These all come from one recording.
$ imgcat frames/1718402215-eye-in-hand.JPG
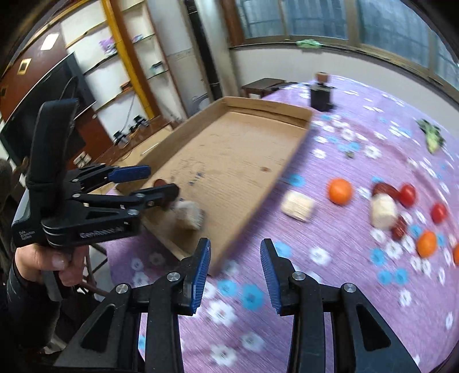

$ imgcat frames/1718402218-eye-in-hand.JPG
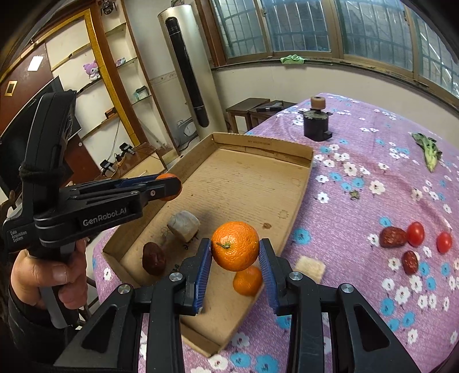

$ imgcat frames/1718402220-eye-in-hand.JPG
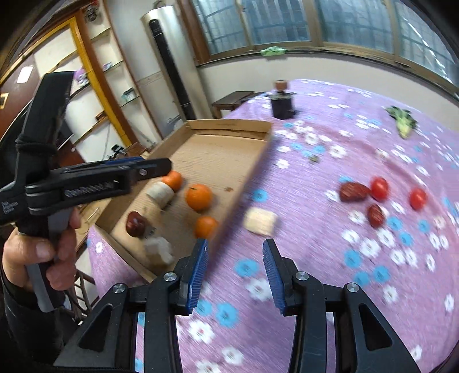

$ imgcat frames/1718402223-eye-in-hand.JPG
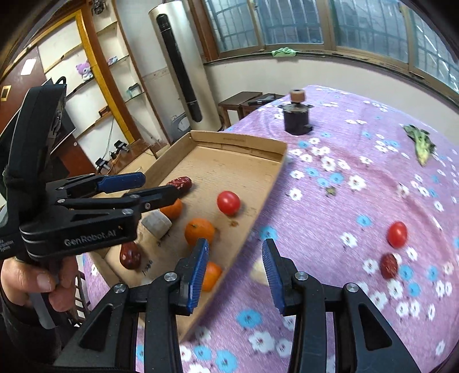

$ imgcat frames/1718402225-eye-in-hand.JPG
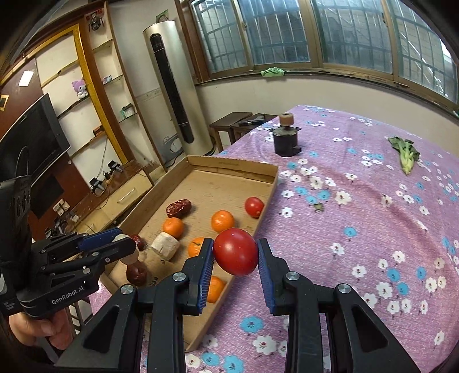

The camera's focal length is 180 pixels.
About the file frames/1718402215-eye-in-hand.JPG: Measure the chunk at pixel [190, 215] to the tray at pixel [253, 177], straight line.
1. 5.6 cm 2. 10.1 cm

2

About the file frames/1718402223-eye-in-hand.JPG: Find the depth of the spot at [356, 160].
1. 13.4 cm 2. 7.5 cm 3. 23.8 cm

3

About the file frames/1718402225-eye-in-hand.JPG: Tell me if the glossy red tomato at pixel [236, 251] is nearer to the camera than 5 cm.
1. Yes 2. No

2

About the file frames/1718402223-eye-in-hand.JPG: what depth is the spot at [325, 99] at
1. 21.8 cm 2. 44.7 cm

2

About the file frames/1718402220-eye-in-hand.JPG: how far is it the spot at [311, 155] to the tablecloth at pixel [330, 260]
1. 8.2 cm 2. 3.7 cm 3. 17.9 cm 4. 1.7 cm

3

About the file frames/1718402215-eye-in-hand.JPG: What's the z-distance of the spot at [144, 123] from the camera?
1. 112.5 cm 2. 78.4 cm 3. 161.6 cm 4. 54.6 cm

3

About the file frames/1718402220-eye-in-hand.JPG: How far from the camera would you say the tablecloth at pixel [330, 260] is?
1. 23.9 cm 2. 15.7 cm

2

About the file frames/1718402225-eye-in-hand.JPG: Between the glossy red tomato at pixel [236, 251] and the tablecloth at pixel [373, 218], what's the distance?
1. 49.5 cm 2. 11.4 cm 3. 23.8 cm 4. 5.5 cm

3

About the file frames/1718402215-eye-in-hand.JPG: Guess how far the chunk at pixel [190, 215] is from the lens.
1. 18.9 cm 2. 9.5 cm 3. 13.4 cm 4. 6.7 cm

1

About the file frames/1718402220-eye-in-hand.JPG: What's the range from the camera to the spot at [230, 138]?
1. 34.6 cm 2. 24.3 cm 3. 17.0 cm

1

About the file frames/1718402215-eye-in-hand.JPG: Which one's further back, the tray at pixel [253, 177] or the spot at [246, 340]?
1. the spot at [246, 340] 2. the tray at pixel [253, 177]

2

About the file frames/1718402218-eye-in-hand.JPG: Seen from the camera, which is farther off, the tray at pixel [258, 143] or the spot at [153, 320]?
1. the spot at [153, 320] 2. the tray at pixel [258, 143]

2

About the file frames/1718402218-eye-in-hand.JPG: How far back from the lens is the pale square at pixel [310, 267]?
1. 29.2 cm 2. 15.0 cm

2

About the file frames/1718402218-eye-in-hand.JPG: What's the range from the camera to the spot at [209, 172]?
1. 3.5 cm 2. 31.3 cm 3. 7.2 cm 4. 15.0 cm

2

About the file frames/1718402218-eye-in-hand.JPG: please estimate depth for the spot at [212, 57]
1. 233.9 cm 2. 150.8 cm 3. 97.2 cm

2

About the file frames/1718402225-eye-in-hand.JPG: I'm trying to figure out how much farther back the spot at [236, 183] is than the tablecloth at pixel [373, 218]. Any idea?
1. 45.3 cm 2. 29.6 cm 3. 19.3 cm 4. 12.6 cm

4

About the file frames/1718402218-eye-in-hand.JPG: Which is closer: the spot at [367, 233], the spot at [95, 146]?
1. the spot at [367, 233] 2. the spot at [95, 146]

1

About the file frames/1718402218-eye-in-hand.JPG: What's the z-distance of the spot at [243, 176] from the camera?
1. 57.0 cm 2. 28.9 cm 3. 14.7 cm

2

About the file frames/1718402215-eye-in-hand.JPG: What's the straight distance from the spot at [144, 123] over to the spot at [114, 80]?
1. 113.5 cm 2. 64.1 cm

2

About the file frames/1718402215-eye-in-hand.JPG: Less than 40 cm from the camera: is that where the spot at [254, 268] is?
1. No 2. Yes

2

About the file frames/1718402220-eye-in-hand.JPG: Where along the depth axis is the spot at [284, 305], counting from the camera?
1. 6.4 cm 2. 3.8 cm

1

